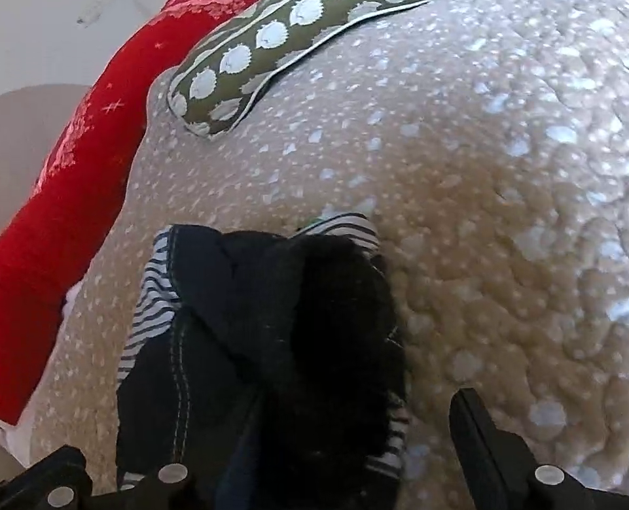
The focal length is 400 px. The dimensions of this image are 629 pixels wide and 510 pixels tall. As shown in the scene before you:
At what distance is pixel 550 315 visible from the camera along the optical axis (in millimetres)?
124

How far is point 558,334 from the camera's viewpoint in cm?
11.8

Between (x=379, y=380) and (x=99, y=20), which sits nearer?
(x=379, y=380)

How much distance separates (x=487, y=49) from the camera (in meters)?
0.240

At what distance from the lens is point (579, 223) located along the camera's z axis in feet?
0.440

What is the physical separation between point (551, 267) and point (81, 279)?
708 mm

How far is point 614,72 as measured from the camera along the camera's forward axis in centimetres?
15.2

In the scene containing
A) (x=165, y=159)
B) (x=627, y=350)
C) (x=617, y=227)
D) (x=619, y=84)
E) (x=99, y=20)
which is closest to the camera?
(x=627, y=350)

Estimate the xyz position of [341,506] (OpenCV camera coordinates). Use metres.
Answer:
(0.007, 0.082, 0.112)

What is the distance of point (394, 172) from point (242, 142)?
24.1 cm

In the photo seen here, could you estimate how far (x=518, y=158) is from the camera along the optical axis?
169mm

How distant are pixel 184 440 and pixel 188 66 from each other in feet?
1.497

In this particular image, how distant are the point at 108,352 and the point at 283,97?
32.5cm

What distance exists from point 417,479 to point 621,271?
0.105 m

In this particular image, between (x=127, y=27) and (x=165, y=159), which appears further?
(x=127, y=27)

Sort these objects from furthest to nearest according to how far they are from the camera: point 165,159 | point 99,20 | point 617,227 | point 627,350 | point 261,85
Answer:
point 99,20, point 165,159, point 261,85, point 617,227, point 627,350

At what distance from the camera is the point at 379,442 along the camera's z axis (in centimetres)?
12.2

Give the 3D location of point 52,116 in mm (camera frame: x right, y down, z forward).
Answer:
(-1249, -672, 1530)

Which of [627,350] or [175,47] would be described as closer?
[627,350]

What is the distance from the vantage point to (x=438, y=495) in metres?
0.112

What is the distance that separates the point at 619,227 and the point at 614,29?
147mm

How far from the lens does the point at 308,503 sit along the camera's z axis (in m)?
0.115

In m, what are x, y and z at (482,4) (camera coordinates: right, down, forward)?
(0.141, -0.229, 0.287)
